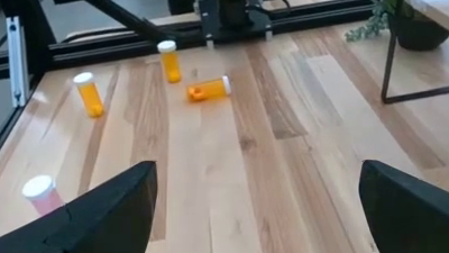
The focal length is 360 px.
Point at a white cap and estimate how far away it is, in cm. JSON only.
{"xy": [37, 189], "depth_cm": 32.7}
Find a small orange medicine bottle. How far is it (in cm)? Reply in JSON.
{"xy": [167, 45], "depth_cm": 55.5}
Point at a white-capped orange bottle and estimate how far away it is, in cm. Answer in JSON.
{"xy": [84, 83], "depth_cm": 50.0}
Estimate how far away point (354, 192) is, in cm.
36.0
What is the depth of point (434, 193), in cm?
8.1
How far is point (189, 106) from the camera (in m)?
0.522
